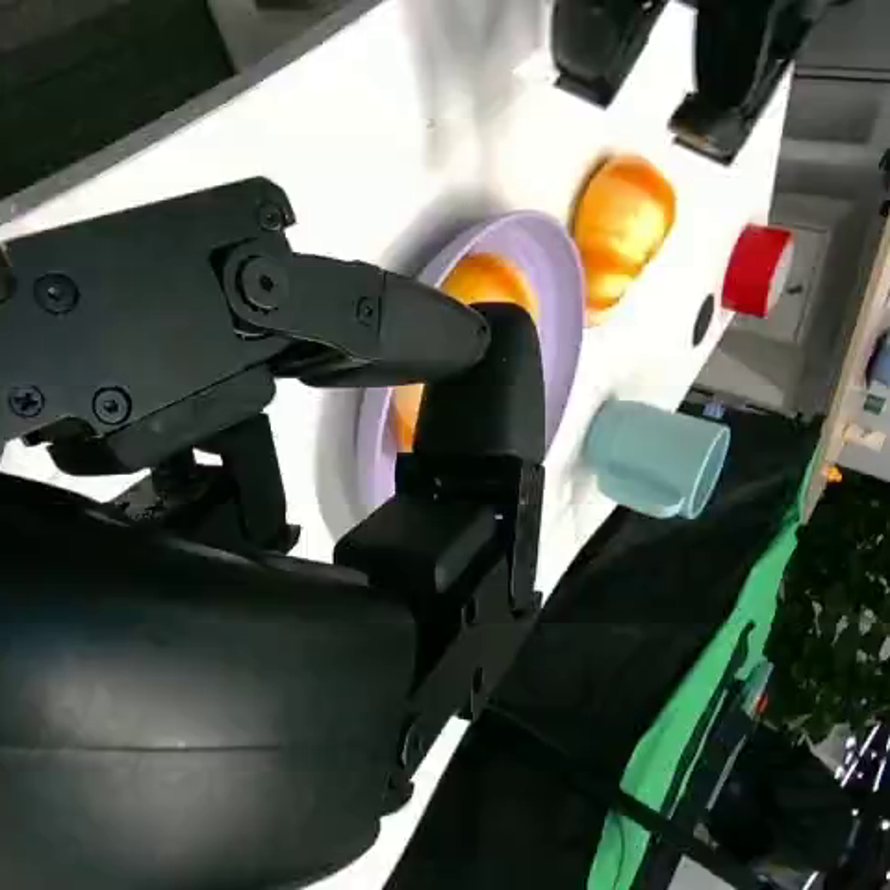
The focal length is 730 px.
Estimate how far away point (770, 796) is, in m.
3.027
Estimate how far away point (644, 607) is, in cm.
103.0
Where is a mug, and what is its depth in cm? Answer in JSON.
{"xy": [659, 462], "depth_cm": 55.2}
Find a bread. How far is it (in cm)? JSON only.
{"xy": [473, 282], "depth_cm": 31.9}
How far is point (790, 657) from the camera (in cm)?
394.5
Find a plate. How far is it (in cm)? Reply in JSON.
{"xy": [547, 251], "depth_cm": 38.4}
